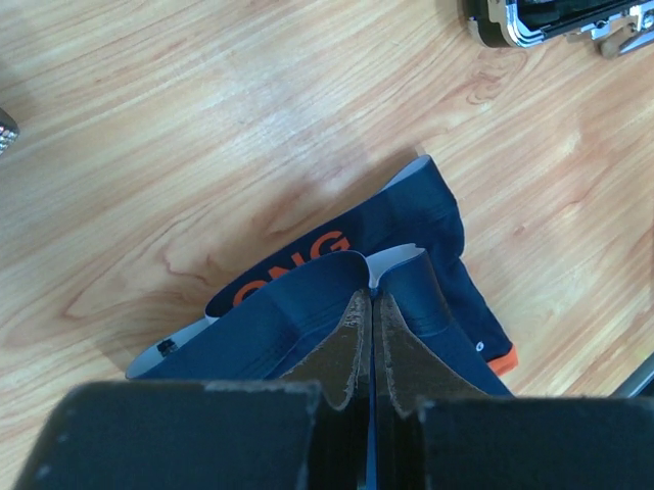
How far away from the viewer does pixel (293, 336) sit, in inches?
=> 7.3 inches
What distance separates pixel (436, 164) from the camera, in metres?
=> 0.232 metres
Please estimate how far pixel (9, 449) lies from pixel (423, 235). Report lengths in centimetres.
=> 20.1 centimetres
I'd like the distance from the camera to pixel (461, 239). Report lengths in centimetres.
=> 23.6 centimetres
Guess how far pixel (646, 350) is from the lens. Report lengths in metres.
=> 0.422 metres
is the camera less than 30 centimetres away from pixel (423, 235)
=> yes
